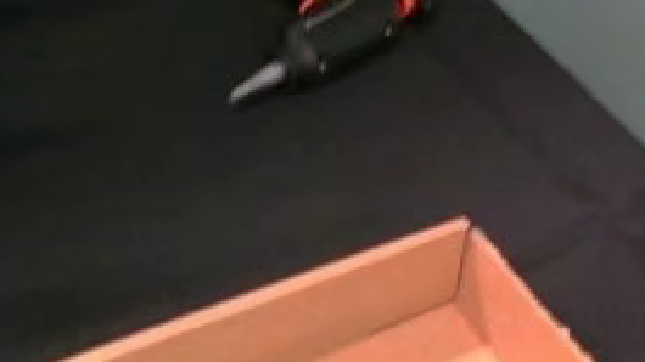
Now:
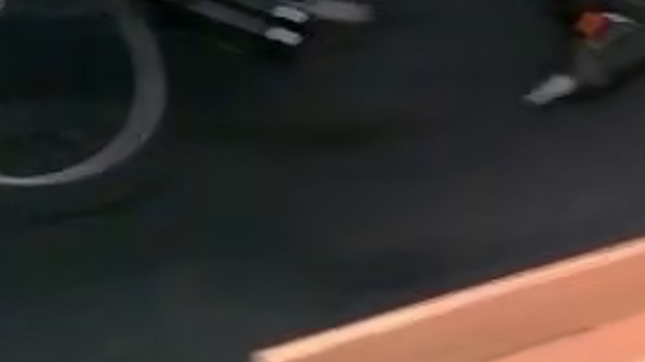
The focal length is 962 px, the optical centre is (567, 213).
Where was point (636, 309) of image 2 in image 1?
[343, 341]
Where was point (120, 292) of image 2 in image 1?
out of view
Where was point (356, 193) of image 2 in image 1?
out of view
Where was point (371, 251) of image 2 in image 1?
[7, 297]
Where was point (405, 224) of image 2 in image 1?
[57, 259]
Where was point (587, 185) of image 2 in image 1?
[298, 192]
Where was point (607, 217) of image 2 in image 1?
[319, 229]
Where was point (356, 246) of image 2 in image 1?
out of view
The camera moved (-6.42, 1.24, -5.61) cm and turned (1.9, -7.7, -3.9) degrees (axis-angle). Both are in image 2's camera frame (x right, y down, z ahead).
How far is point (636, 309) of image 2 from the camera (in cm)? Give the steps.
In image 1: (343, 341)
Lens distortion: small
Without the rotation = (343, 341) rotated by (-1.9, 7.7, 3.9) degrees = (466, 359)
Disparity in x = 466 - 636 = -170 px
Pixels from centre = 466 - 567 = -101 px
Depth = (focal length × move right - pixels from centre × move ahead) / disparity = (962 × (-6.42) - (-101) × (-5.61)) / (-170) = (-6176.04 - 566.61) / (-170) = -6742.65 / (-170) = 39.7 cm
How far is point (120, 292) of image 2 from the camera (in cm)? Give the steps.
In image 1: out of view, so can't triangulate
Estimated depth ≈ 35.9 cm
